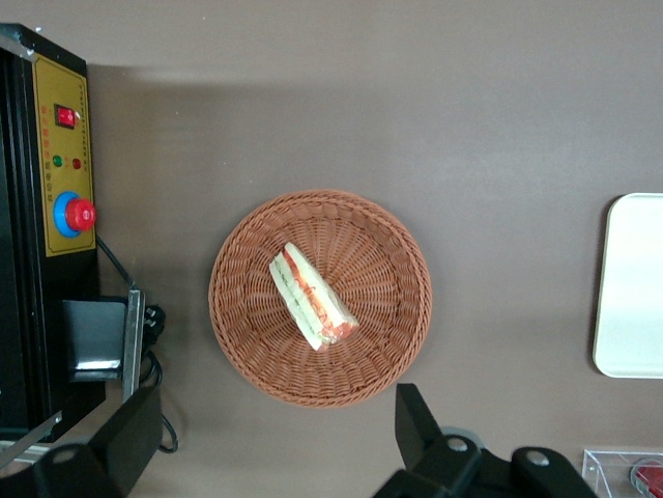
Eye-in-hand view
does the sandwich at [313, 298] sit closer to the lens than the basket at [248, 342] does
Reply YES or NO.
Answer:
YES.
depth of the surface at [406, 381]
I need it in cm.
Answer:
59.7cm.
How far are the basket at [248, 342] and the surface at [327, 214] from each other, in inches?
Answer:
8.3in.
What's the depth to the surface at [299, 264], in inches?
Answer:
20.3in.
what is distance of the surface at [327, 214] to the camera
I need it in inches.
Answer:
21.4in.
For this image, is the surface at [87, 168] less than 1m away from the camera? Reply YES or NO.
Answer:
YES.
